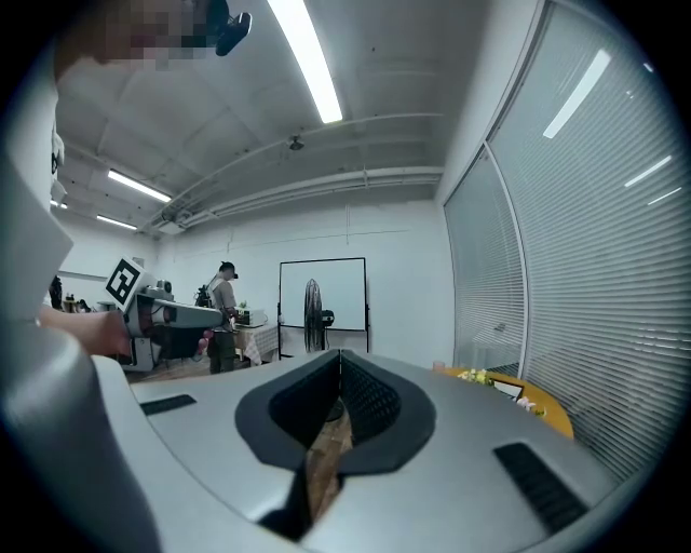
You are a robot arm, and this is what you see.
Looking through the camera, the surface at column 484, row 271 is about 1.181 m away.
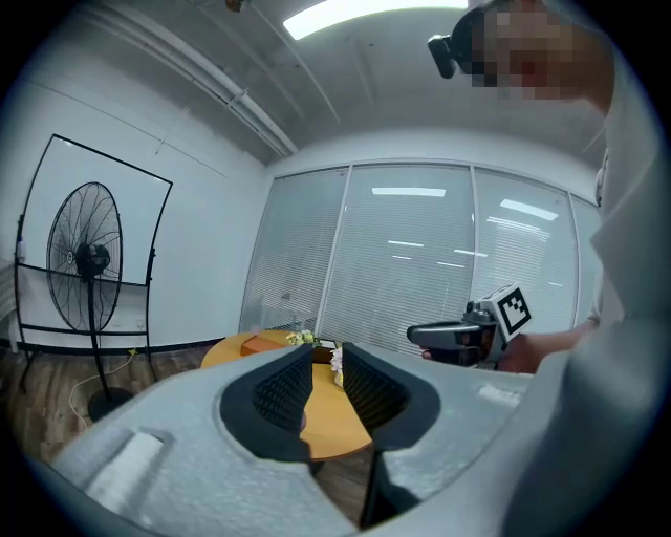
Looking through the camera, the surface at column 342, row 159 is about 1.554 m away.
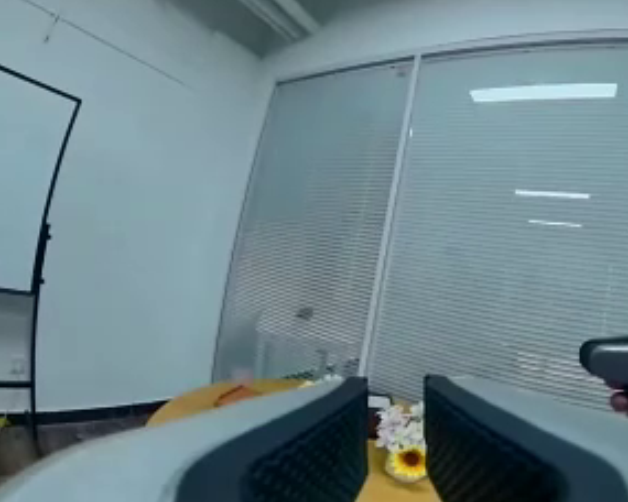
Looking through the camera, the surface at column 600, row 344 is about 0.184 m away.
